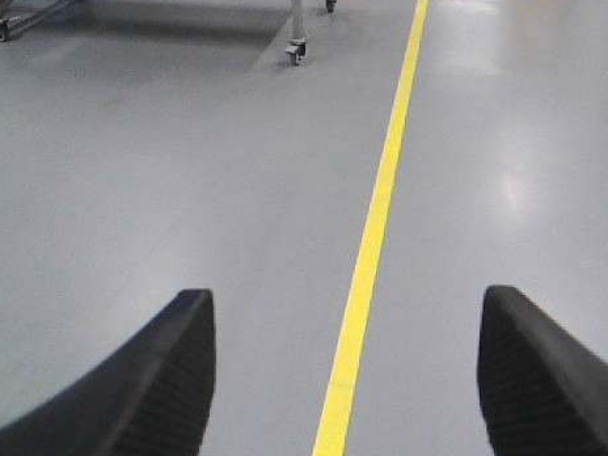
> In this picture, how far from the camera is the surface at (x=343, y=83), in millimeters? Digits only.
2628
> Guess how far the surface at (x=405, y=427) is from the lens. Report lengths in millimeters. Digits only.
1314
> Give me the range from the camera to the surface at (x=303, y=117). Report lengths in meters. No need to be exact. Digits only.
2.40
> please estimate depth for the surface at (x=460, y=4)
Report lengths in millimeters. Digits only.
3394
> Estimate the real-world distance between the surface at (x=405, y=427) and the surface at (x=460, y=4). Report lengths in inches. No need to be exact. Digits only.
107
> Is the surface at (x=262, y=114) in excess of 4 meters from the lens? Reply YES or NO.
NO
